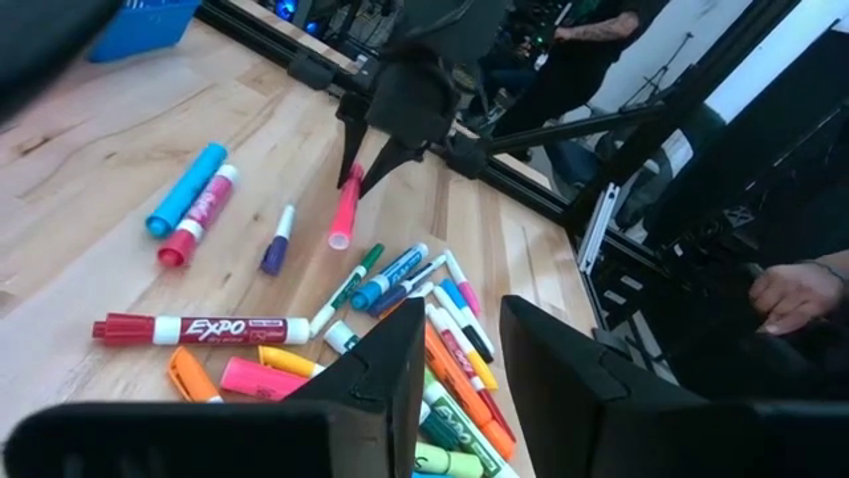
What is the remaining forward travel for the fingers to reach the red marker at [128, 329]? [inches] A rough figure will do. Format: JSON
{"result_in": 4}
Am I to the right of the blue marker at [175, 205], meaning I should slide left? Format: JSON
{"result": true}
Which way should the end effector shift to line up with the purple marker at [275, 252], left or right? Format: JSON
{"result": "left"}
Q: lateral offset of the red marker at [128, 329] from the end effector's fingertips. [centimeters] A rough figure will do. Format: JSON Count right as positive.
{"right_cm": -18}
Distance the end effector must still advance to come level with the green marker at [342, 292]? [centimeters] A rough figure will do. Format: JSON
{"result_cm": 22}
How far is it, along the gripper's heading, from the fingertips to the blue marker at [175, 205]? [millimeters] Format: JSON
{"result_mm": 209}
